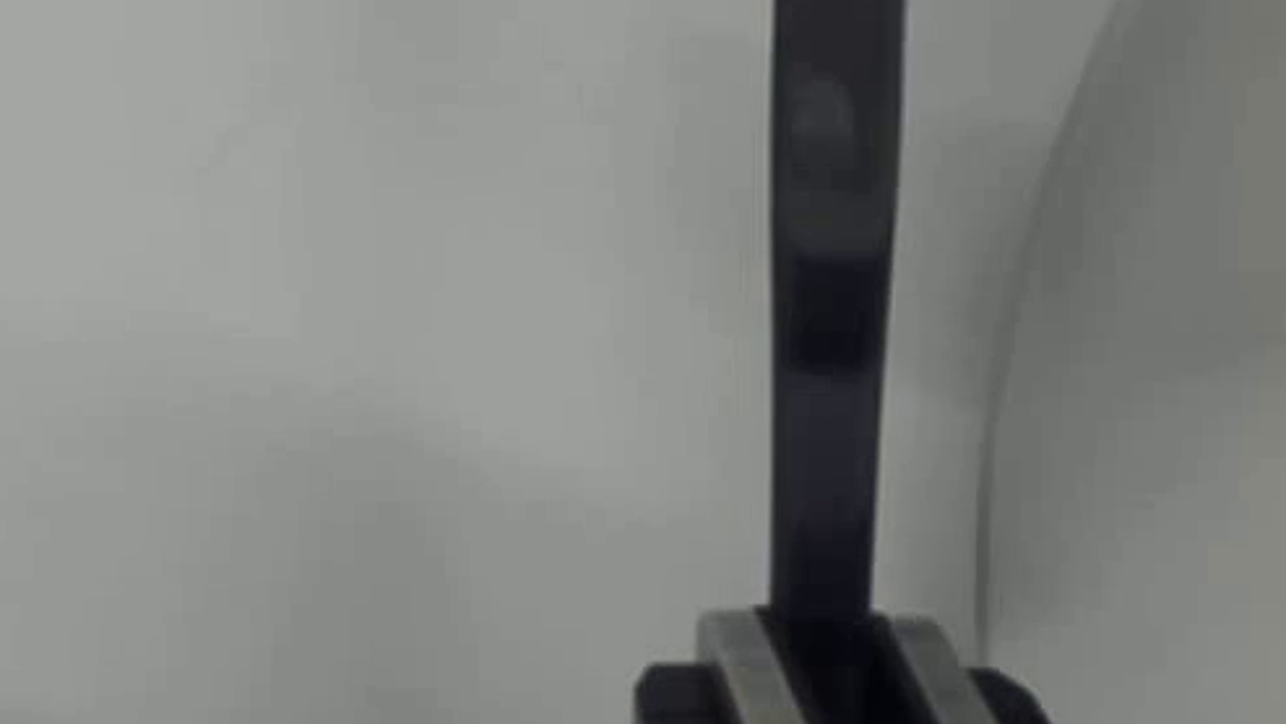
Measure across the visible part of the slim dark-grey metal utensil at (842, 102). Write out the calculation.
Actual size ≈ 1.1 cm
Opposite edges: (771, 100), (901, 105)
Size in pixels = √((901 − 771)² + (105 − 100)²) = 130 px
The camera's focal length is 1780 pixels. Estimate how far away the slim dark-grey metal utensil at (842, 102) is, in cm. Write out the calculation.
Distance from the camera = focal length × actual size / size in pixels = 1780 × 1.1 / 130 = 15.1 cm
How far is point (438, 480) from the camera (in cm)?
21.9
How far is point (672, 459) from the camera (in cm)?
21.1
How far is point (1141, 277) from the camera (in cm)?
17.9
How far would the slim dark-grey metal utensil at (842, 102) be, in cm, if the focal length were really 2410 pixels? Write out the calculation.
Distance from the camera = focal length × actual size / size in pixels = 2410 × 1.1 / 130 = 20.4 cm
